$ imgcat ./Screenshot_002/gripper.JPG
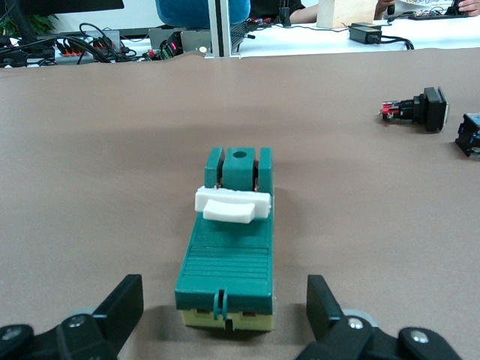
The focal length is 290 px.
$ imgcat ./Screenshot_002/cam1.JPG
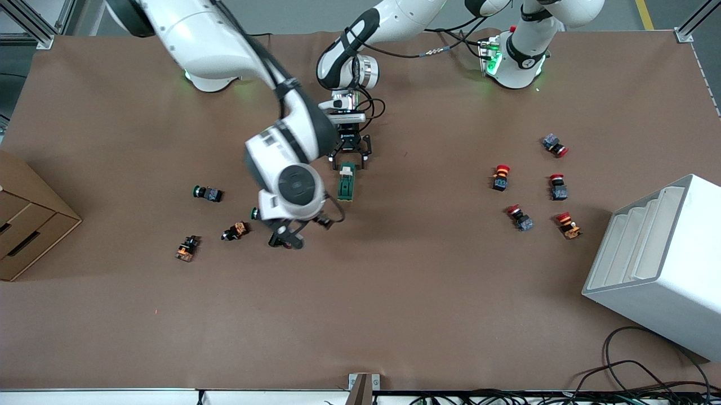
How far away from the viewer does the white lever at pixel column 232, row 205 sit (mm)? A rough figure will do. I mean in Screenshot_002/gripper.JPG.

154 mm.

